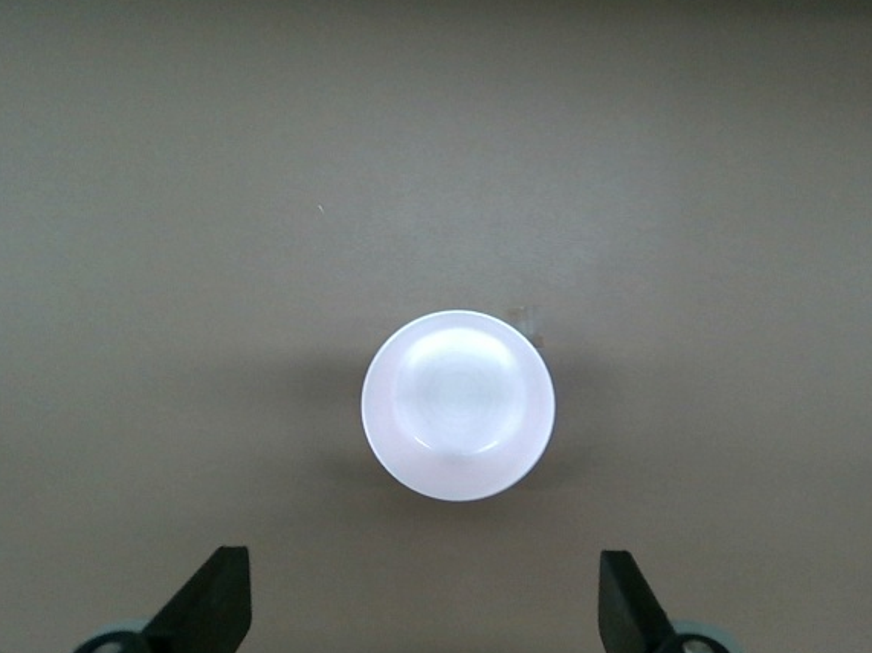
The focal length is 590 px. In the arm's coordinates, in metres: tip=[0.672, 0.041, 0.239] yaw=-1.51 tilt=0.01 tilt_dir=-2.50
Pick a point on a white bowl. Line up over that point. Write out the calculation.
White bowl: pixel (457, 395)
Spot straight below the gripper: (448, 393)
Error right in the image ≈ 0.006 m
Error up in the image ≈ -0.002 m
Image right, in the arm's axes = (cos(yaw), sin(yaw)) = (cos(-1.51), sin(-1.51)) = (0.061, -0.998)
Image up, in the arm's axes = (-sin(yaw), cos(yaw)) = (0.998, 0.061)
Move = error right * image right + error up * image up = 0.006 * (0.061, -0.998) + (-0.002) * (0.998, 0.061) = (-0.002, -0.006) m
New position = tip + move = (0.672, 0.041) + (-0.002, -0.006) = (0.670, 0.035) m
Distance to move = sqrt((-0.002)^2 + (-0.006)^2) = 0.006 m
Already lined up (within 0.02 m)? 0.006 < 0.02, so yes
